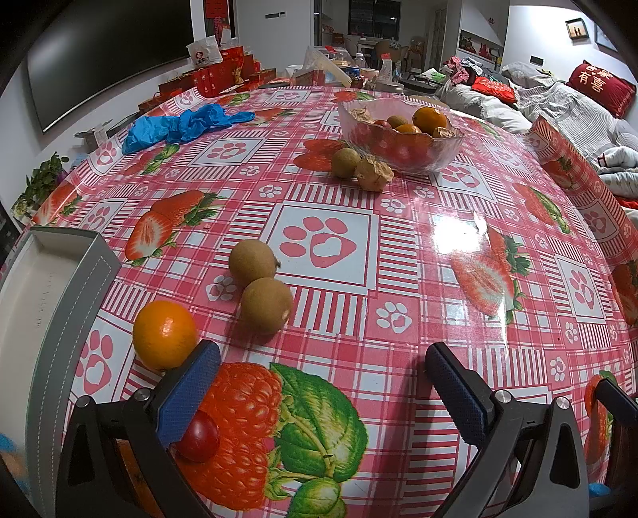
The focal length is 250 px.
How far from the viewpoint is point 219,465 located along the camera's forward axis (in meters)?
0.079

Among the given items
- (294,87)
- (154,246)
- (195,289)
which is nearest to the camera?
(195,289)

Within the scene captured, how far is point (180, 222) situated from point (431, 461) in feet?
0.739

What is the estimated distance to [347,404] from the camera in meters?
0.099

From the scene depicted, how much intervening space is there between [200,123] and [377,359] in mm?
367

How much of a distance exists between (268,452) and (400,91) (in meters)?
0.680

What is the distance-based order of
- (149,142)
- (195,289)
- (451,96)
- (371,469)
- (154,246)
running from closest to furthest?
1. (371,469)
2. (195,289)
3. (154,246)
4. (149,142)
5. (451,96)

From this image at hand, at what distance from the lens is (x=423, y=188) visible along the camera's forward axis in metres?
0.197

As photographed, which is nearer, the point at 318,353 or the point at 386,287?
the point at 318,353

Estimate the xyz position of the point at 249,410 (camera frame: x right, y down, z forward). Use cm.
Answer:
(-3.3, 6.3, 9.7)

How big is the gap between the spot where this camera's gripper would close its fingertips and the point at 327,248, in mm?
55

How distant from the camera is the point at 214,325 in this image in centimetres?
12.1

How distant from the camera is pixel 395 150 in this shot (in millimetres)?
184

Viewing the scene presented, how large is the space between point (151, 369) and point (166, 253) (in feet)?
0.300

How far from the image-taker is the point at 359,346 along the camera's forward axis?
116mm

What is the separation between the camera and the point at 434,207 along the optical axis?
7.13 inches

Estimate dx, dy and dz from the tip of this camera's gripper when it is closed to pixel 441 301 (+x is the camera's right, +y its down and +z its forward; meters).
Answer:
(0.070, -0.018, 0.000)

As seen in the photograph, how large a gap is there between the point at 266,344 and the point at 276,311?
0.021 m

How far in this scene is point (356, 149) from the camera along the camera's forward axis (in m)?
0.207

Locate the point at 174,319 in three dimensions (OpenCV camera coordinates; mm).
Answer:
(-67, 21, 95)

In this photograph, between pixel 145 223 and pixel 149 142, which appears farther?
pixel 149 142

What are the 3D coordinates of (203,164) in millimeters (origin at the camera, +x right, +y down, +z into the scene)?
(-126, -116, 224)

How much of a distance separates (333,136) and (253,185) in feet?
0.415

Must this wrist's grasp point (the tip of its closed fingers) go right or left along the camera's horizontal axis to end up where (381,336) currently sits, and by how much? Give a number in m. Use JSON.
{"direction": "right", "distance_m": 0.031}

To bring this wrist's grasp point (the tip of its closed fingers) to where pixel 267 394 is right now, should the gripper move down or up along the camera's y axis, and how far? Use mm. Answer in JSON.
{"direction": "down", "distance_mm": 21}

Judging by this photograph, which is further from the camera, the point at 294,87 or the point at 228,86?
the point at 228,86

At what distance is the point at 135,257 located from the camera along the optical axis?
0.492ft
